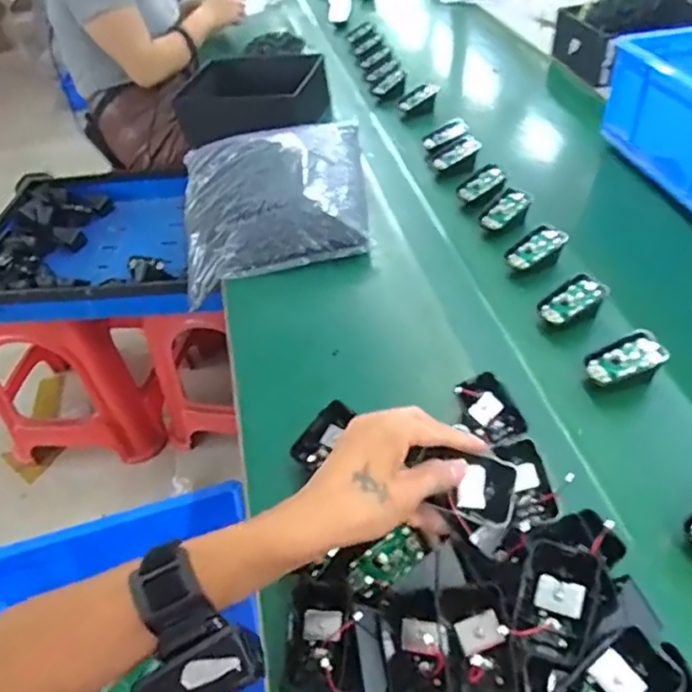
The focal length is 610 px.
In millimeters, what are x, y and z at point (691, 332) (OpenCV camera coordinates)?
(371, -15, 647)

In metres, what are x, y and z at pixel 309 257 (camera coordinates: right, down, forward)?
(-0.047, -0.115, 0.789)

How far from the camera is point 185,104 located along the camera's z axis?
1141 mm

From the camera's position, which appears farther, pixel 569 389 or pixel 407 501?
pixel 569 389

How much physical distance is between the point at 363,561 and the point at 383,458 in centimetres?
13.1

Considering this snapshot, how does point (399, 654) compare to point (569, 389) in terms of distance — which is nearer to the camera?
point (399, 654)

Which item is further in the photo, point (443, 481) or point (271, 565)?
point (443, 481)

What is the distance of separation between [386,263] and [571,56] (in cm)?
68.8

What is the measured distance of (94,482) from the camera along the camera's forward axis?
60.37 inches

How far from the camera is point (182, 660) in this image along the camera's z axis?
33.9 centimetres

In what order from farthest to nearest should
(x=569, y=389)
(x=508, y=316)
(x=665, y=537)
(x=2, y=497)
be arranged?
(x=2, y=497)
(x=508, y=316)
(x=569, y=389)
(x=665, y=537)

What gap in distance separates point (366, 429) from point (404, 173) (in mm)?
637

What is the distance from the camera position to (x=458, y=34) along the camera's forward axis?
5.744ft

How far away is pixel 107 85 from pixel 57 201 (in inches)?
12.77

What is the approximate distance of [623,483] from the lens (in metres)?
0.535

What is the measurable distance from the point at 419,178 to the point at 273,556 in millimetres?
714

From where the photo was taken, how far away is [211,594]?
0.355 meters

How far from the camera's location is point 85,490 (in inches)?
60.22

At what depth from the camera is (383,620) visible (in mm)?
418

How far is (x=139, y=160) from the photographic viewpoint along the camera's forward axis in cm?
150.9

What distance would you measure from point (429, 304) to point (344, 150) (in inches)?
13.79

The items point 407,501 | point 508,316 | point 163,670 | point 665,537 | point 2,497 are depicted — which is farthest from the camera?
point 2,497

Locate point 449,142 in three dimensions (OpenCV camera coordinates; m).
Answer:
(0.165, -0.322, 0.962)
